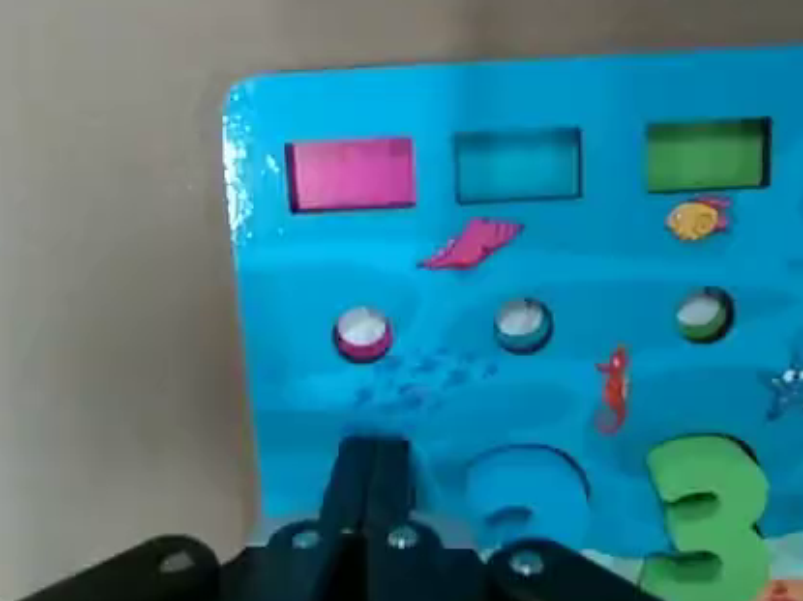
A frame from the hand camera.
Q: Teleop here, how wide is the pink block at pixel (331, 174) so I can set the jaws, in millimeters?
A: approximately 12 mm
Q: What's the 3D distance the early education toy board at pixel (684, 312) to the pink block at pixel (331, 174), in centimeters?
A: approximately 7.0 cm
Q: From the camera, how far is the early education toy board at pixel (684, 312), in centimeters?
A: approximately 14.0 cm
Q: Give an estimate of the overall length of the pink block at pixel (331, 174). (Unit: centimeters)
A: approximately 2.2 cm
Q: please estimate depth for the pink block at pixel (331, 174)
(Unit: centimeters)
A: approximately 13.5 cm
